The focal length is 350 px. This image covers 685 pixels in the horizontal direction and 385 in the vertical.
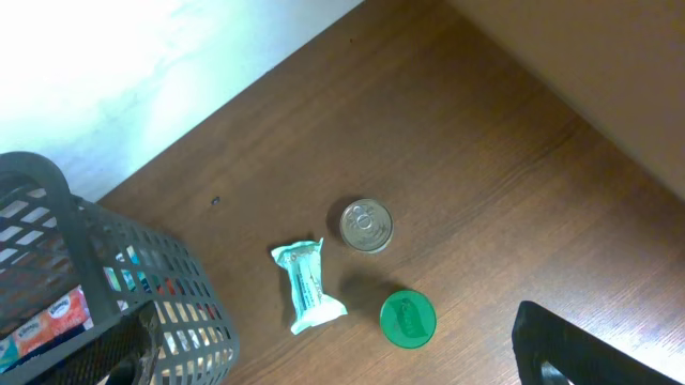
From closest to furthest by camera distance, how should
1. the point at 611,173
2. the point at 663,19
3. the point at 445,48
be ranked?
the point at 663,19, the point at 611,173, the point at 445,48

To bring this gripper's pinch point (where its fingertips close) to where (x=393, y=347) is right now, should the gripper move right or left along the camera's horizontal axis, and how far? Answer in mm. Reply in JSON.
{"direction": "right", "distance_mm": 74}

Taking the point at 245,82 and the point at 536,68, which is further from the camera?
the point at 245,82

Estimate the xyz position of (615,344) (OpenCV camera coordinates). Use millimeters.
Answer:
(347, 193, 431)

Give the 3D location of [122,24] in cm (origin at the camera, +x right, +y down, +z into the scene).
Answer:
(-26.5, -20.5, 42.1)

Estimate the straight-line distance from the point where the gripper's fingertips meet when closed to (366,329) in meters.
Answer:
0.424

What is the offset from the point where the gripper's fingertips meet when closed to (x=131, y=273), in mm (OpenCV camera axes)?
(-202, 45, 239)

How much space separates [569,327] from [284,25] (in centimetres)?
60.0

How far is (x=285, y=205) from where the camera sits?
1.825ft

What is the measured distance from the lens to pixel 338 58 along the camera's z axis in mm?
614

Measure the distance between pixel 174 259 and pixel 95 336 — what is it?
432 mm

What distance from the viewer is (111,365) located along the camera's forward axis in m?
0.074

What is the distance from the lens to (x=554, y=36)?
0.470 m

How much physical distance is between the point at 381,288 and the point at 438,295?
0.079 m

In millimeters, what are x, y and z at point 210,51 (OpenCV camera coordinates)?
(-197, -213, 527)

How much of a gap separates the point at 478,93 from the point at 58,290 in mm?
696

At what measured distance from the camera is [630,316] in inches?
17.18

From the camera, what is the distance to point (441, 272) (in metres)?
0.489

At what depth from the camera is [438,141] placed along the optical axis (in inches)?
21.30

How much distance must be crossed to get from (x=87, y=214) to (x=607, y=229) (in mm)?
620

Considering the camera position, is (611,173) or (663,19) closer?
(663,19)

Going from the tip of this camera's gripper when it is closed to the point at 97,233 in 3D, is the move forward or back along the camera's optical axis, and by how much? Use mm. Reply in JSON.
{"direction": "forward", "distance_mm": 224}

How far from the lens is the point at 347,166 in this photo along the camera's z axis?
556mm

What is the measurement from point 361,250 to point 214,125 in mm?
351

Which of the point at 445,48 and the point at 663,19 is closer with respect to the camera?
the point at 663,19

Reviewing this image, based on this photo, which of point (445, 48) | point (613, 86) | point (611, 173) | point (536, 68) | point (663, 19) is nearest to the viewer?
point (663, 19)

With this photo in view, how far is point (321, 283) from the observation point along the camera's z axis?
512 mm
